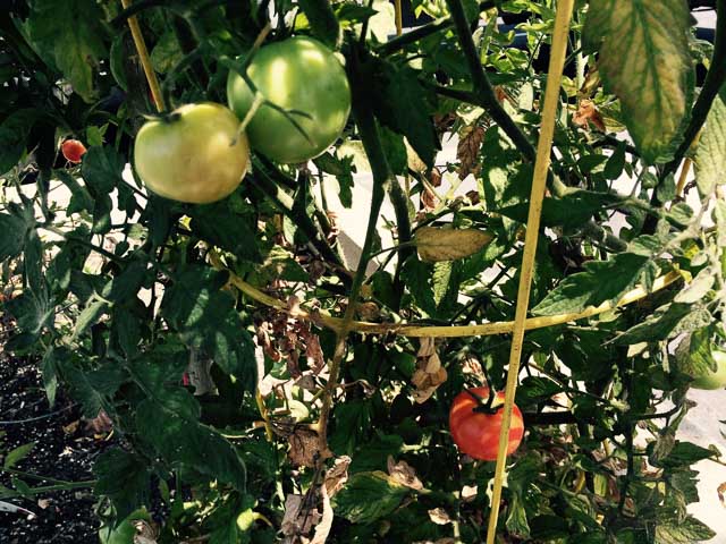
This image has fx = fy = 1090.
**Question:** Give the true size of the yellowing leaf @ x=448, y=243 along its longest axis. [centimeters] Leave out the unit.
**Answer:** 5

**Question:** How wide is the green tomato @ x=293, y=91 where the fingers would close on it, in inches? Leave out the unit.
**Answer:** 3

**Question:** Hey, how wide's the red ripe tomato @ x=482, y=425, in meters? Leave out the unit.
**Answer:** 0.06

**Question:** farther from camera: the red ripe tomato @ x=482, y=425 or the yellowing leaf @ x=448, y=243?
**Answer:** red ripe tomato

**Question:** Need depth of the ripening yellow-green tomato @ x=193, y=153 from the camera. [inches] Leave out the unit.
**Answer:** 22

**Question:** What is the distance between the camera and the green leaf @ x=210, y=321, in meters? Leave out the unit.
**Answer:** 0.68

